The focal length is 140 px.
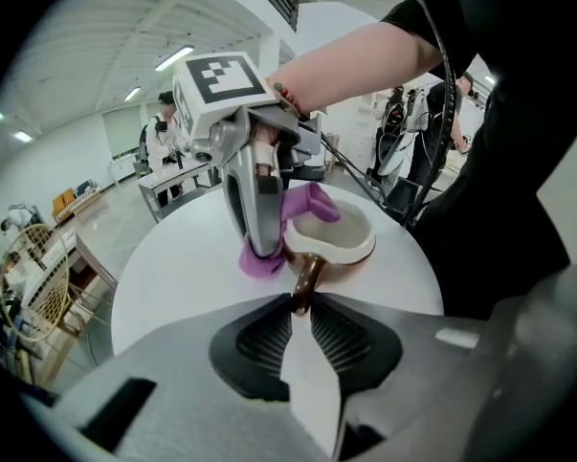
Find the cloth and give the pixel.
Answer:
(310, 203)

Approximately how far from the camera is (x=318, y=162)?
195.2 centimetres

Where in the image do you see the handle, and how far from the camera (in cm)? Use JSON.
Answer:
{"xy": [305, 276], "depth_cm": 10.9}

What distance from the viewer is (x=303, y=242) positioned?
11.9 cm

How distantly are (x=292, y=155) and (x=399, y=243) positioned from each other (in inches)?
9.56

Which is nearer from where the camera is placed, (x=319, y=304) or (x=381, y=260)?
(x=319, y=304)

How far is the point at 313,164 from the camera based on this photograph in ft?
6.416

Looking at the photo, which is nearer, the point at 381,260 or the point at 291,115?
the point at 291,115

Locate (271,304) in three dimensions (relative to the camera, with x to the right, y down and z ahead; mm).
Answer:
(-11, 46, 85)

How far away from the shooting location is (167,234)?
221mm

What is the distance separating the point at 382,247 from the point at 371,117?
3396 millimetres

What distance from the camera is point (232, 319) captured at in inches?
2.62

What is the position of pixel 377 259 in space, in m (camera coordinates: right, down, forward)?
(0.139, 0.046, 0.201)

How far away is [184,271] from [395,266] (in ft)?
1.024

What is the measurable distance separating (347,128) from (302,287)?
10.918 feet

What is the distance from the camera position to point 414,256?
0.658 feet

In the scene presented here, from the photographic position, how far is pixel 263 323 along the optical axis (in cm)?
7.1

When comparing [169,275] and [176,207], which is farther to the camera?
[176,207]

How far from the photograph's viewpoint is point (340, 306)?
79mm
